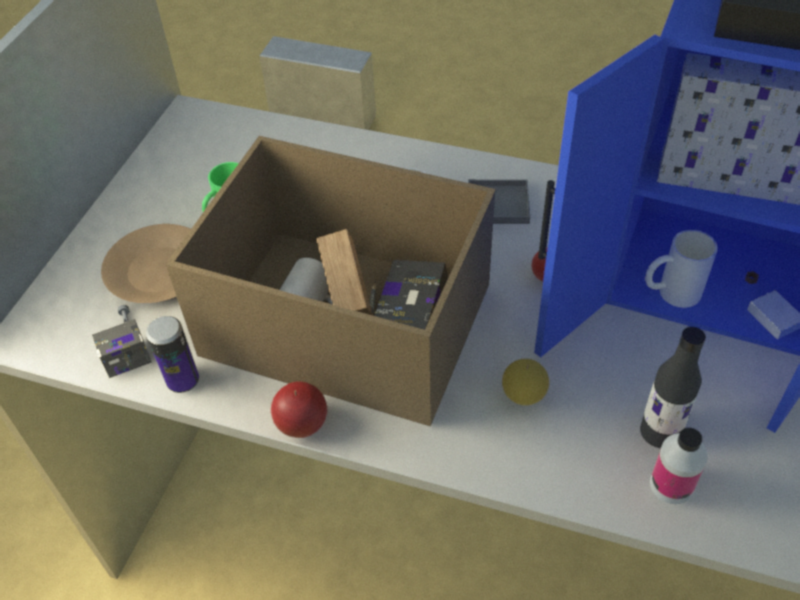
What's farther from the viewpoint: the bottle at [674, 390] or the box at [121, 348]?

the box

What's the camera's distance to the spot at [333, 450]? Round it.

134 centimetres

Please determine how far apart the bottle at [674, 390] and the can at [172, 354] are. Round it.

72 centimetres

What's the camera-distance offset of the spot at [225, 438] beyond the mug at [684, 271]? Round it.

96 centimetres

